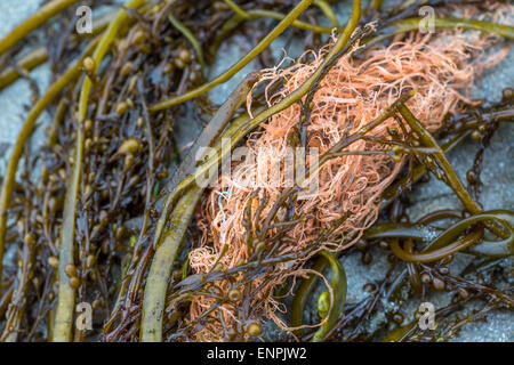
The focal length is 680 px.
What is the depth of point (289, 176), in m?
0.299
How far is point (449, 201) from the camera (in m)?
0.346
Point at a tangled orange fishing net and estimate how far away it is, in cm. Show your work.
Location: (338, 173)
Edges: (192, 319), (452, 32)
Apparent size = √((452 - 192)² + (319 - 32)²) = 387 px
Real size ≈ 18.0 cm
Distance from the camera = focal length × real size / apparent size = 680 × 18.0 / 387 = 31.6 cm
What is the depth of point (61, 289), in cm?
32.0
